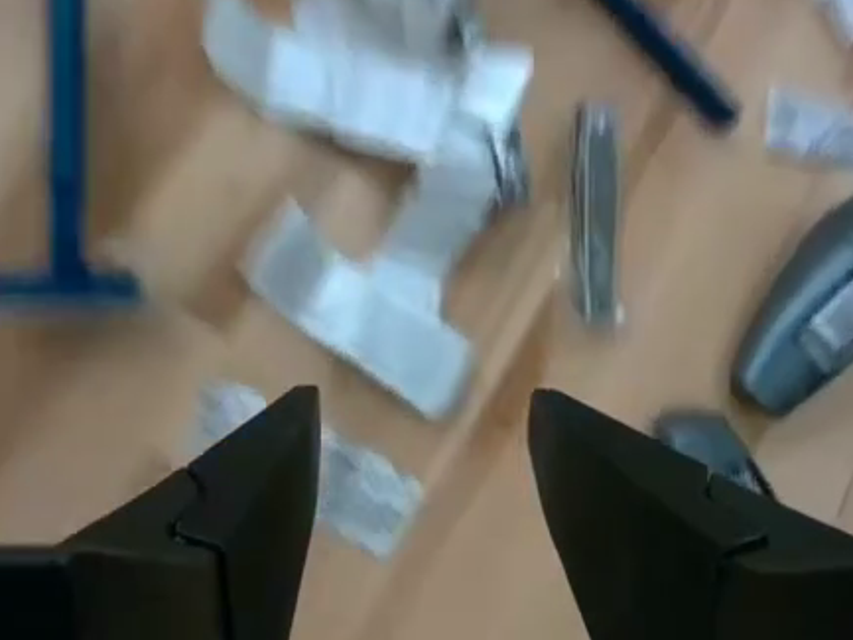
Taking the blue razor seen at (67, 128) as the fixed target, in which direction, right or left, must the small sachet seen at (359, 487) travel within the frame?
left
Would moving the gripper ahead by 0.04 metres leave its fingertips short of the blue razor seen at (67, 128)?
yep
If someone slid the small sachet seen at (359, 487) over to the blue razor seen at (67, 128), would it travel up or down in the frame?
up
